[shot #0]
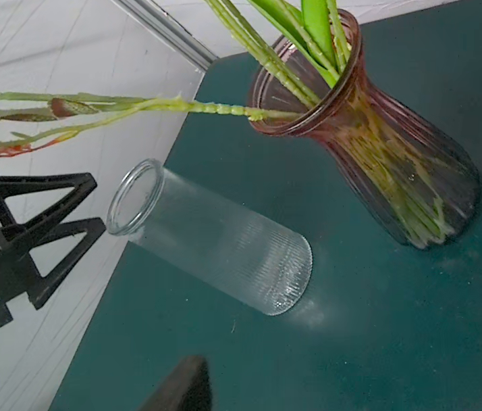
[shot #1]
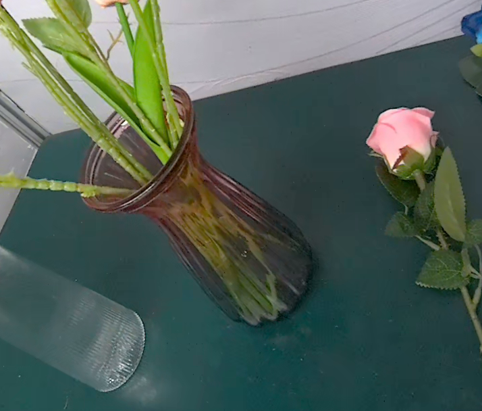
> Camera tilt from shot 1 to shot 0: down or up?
Down
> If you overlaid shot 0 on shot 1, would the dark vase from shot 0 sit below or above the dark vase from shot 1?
Above
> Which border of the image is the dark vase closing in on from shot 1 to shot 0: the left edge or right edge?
Right edge
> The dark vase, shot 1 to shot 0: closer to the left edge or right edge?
Right edge
